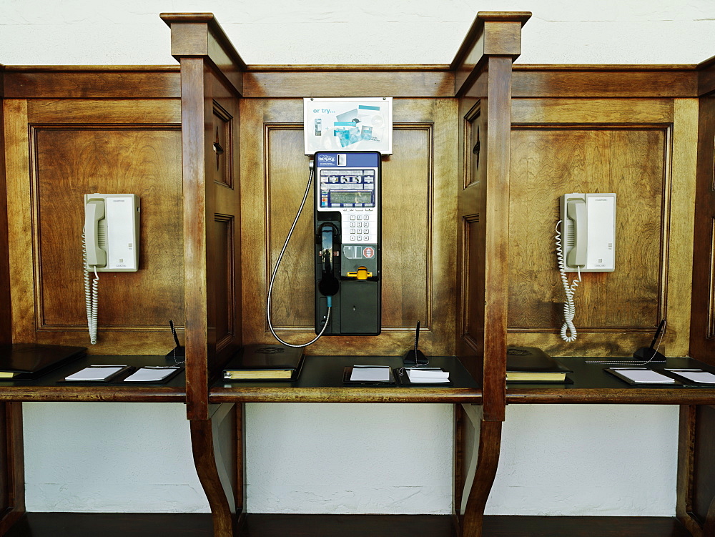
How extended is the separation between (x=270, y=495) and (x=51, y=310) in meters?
1.26

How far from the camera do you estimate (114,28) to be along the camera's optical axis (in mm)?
2100

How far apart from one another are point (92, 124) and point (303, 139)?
88 centimetres

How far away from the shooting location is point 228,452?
80.7 inches

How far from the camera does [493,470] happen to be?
163cm

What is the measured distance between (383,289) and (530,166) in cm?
80

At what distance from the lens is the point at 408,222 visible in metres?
2.06

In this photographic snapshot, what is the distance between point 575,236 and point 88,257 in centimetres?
196

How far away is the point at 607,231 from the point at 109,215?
2.01 m

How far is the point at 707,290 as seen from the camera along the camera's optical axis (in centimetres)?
195

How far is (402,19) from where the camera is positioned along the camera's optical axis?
2.08 m

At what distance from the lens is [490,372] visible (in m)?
1.55

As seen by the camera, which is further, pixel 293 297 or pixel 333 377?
pixel 293 297

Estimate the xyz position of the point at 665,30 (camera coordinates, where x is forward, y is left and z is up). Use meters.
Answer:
(2.05, -1.30, 1.00)

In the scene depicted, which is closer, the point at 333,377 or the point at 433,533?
the point at 333,377

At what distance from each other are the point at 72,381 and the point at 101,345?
44 cm

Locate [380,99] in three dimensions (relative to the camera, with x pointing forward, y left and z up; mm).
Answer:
(2000, -92, 695)

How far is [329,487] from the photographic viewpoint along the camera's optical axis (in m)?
2.22

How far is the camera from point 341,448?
7.28 feet

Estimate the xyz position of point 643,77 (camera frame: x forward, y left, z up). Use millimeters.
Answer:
(1962, -1153, 768)
